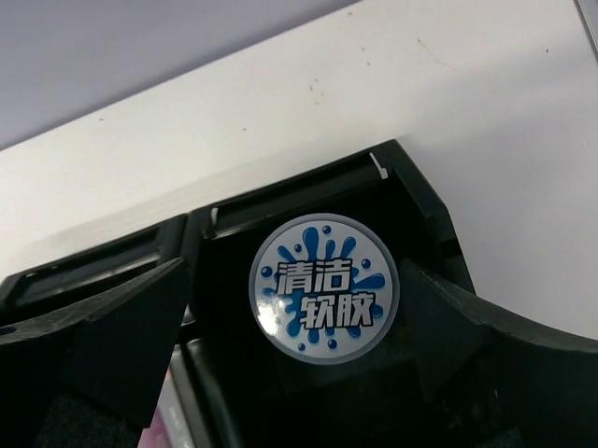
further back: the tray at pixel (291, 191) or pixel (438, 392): the tray at pixel (291, 191)
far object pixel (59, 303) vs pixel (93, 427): pixel (59, 303)
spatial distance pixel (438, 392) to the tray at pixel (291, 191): 11.5cm
